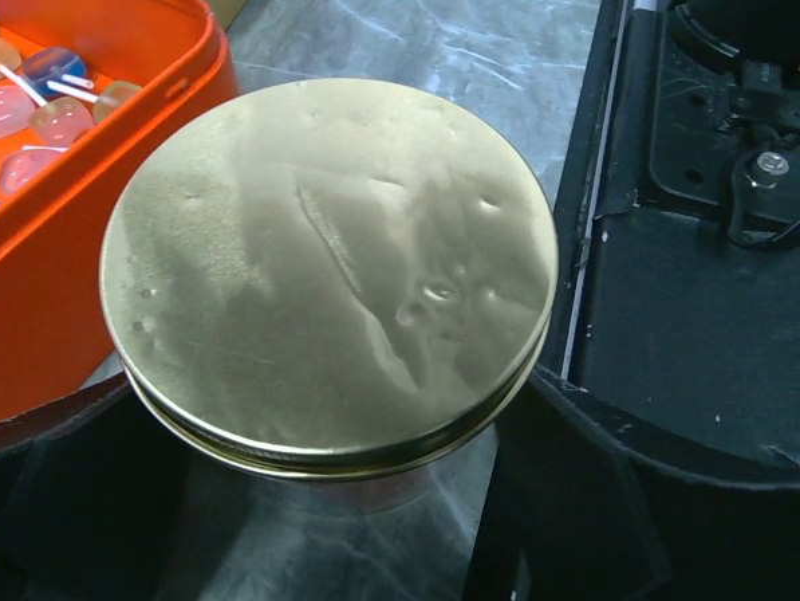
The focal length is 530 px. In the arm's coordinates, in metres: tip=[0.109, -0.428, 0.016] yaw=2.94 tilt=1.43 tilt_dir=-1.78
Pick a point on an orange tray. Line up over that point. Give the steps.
Orange tray: at (24, 333)
Where the gripper would land: (348, 355)
Offset right in the picture ≈ -0.077 m
Offset up in the picture ≈ -0.008 m (as if seen from straight overhead; perspective puts the point's pixel above the landing spot)
Picture right, in the arm's axes = (cos(yaw), sin(yaw)) = (cos(2.94), sin(2.94)) = (-0.980, 0.200)
Picture up, in the arm's axes = (-sin(yaw), cos(yaw)) = (-0.200, -0.980)
Move = offset right · picture right + offset up · picture up = -0.077 · (-0.980, 0.200) + (-0.008) · (-0.200, -0.980) = (0.077, -0.008) m
Target = tip + move = (0.109, -0.428) + (0.077, -0.008) = (0.186, -0.436) m
Distance to move = √(0.077² + (-0.008)²) = 0.077 m
Lined up to begin with (within 0.02 m)? 0.077 ≥ 0.02, so no
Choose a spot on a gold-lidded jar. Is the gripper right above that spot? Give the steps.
Gold-lidded jar: at (327, 262)
Where the gripper would land: (348, 355)
Offset right in the picture ≈ -0.003 m
Offset up in the picture ≈ -0.012 m (as if seen from straight overhead; perspective puts the point's pixel above the landing spot)
Picture right, in the arm's axes = (cos(yaw), sin(yaw)) = (cos(2.94), sin(2.94)) = (-0.980, 0.200)
Picture up, in the arm's axes = (-sin(yaw), cos(yaw)) = (-0.200, -0.980)
Move = offset right · picture right + offset up · picture up = -0.003 · (-0.980, 0.200) + (-0.012) · (-0.200, -0.980) = (0.005, 0.011) m
Target = tip + move = (0.109, -0.428) + (0.005, 0.011) = (0.114, -0.417) m
Distance to move = √(0.005² + 0.011²) = 0.012 m
Lined up (within 0.02 m)? 0.012 < 0.02, so yes
